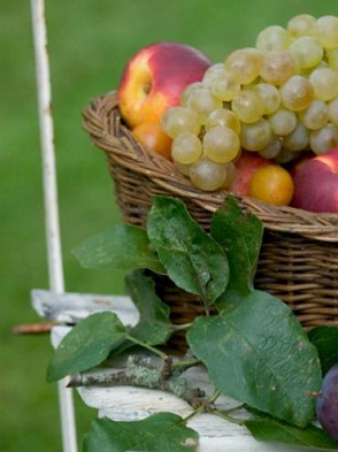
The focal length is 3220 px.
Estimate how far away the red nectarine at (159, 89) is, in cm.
176.3
